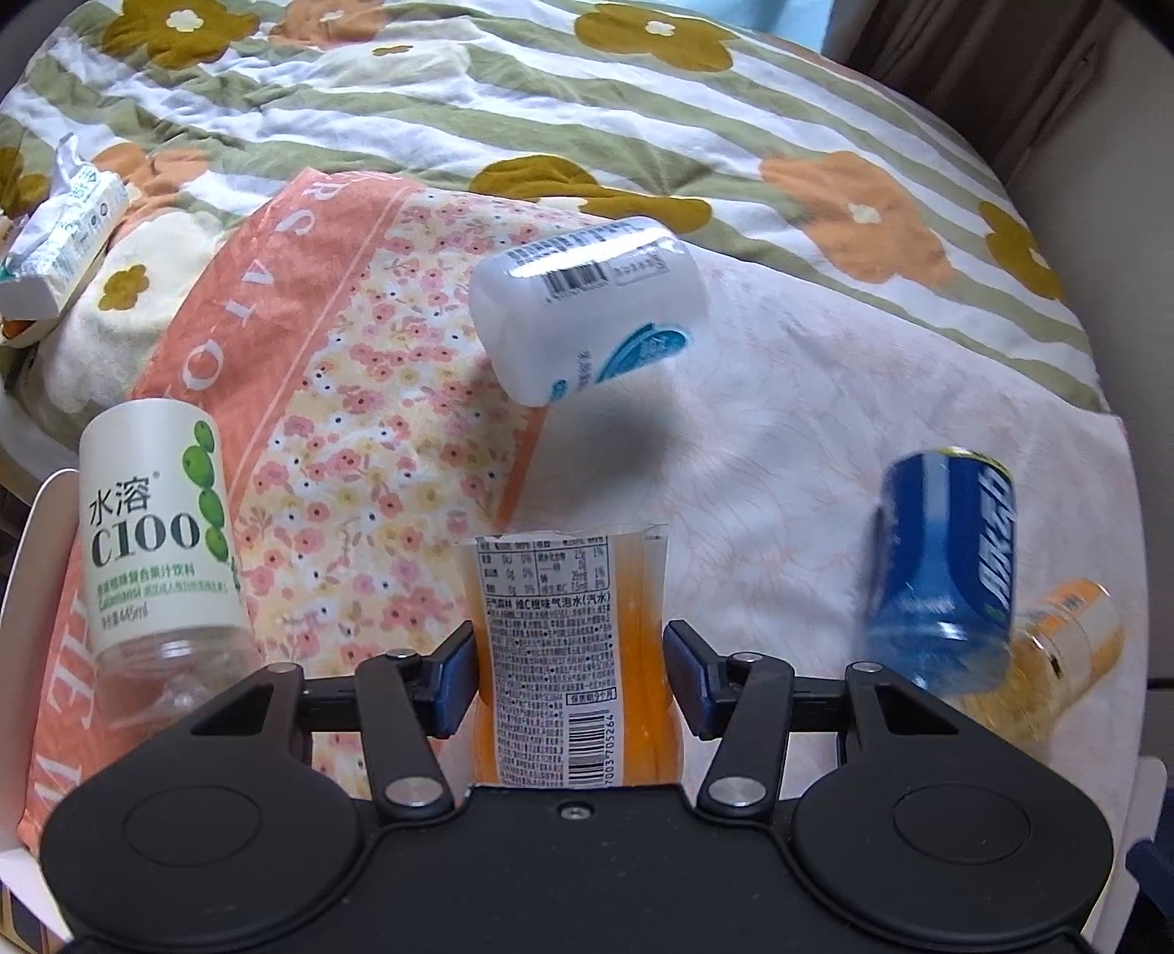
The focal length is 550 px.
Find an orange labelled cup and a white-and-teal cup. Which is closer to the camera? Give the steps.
Orange labelled cup: at (566, 654), depth ≈ 12.2 cm
White-and-teal cup: at (588, 316), depth ≈ 17.6 cm
Compare the depths: 12.2 < 17.6
Closer to the camera: orange labelled cup
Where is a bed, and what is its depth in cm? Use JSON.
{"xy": [771, 456], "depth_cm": 22.7}
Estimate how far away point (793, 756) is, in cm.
18.8
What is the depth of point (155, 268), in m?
0.413
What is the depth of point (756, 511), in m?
0.218
